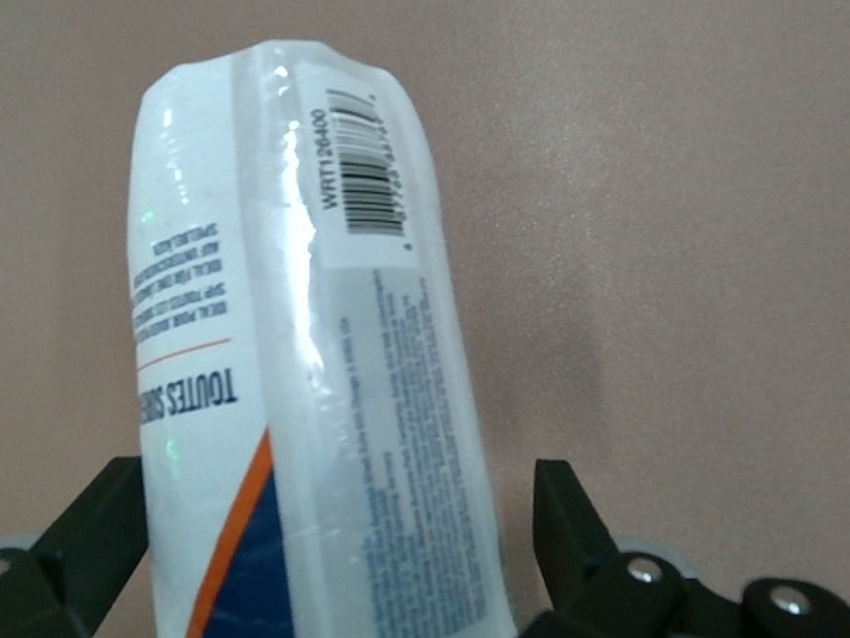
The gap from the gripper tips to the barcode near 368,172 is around 9 cm.
